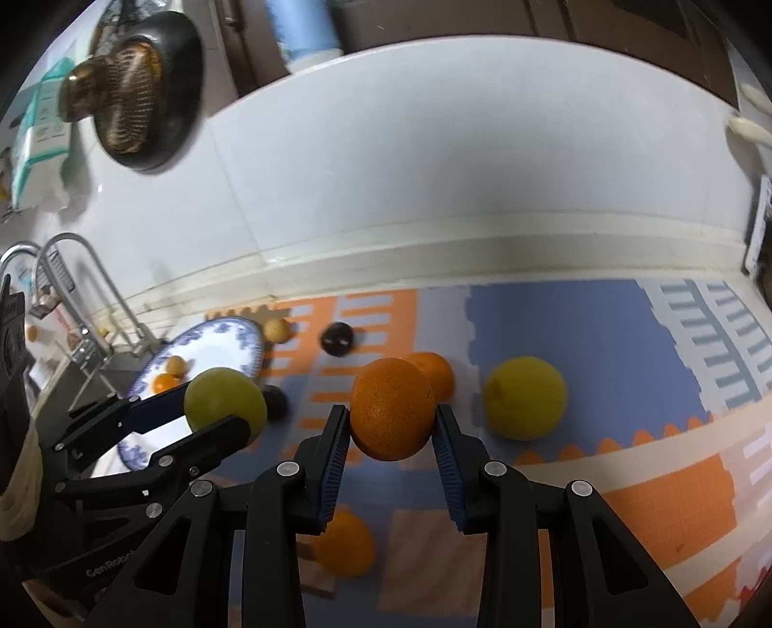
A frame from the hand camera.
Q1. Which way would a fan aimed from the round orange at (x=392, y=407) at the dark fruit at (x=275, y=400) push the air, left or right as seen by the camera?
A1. Left

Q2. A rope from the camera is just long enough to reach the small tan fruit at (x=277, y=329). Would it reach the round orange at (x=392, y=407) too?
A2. Yes

